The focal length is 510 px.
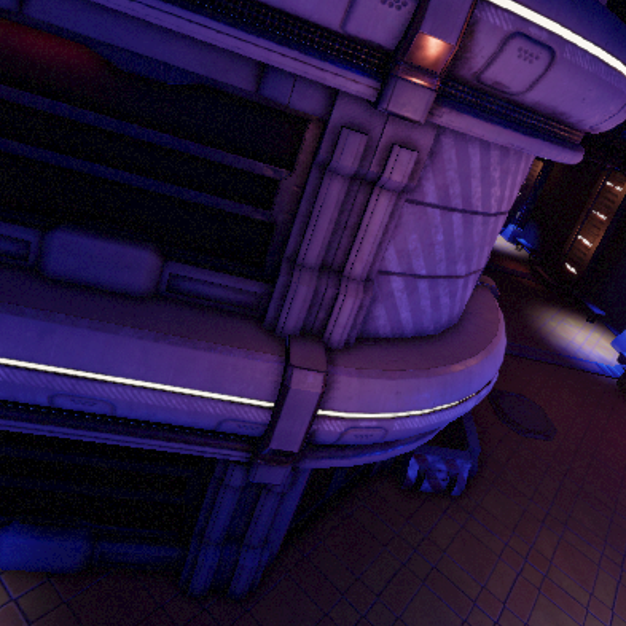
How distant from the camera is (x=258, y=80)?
5269 millimetres

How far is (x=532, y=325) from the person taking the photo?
21.5 metres

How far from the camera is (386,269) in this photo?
6.40 meters

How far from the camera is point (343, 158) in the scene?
17.3 feet

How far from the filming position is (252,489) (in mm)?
8045

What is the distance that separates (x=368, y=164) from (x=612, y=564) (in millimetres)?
11003

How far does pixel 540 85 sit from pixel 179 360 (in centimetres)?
471

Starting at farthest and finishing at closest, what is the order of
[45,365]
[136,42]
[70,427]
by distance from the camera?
[70,427]
[45,365]
[136,42]

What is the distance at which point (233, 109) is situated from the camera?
5545 millimetres

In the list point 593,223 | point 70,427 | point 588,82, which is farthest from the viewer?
point 593,223

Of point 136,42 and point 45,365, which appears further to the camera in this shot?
point 45,365

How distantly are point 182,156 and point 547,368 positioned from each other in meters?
16.6

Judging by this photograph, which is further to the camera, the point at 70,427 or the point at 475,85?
the point at 70,427

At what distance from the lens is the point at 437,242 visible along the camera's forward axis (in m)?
6.45

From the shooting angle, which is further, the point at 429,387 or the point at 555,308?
the point at 555,308

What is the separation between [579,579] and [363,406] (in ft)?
26.0

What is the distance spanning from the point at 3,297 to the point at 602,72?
6541 millimetres

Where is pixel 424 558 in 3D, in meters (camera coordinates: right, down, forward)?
(2.20, 4.55, 10.25)

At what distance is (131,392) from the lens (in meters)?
5.83

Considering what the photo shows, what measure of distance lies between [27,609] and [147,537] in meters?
1.54

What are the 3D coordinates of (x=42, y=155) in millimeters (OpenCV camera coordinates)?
(-2841, -1726, 5685)

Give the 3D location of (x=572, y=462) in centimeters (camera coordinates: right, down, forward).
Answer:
(724, 408, 1401)

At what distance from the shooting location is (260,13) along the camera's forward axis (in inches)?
171
